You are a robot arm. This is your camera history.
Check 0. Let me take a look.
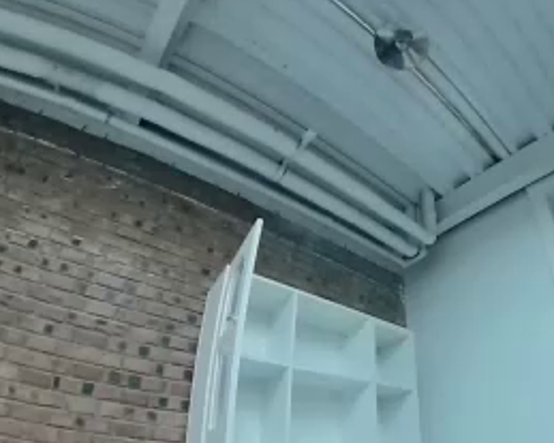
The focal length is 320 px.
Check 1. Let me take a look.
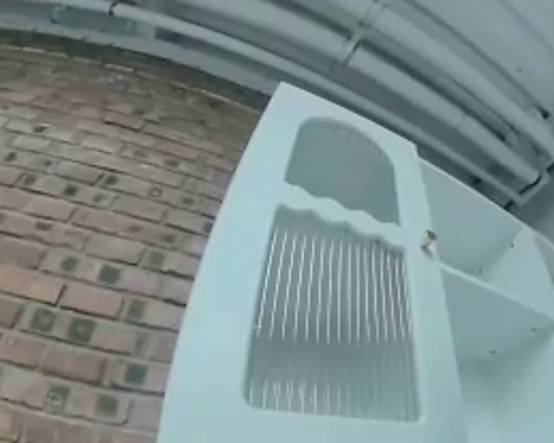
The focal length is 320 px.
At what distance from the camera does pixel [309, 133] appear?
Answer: 1.9 feet
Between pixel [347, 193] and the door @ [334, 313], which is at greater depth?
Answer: pixel [347, 193]
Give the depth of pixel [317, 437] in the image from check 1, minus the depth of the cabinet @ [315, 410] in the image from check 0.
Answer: -3.5 feet
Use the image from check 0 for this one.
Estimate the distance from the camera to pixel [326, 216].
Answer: 6.2 feet
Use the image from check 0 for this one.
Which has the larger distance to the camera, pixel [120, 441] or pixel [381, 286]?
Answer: pixel [381, 286]
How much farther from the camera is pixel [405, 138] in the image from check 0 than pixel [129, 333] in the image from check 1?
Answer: 4.2 feet
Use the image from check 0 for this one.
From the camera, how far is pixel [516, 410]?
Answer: 3.3 feet
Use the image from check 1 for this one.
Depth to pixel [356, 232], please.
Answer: 1.4 feet
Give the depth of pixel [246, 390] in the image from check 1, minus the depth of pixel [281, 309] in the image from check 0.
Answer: -3.7 feet
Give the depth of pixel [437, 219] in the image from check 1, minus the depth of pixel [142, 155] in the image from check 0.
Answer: -3.2 feet
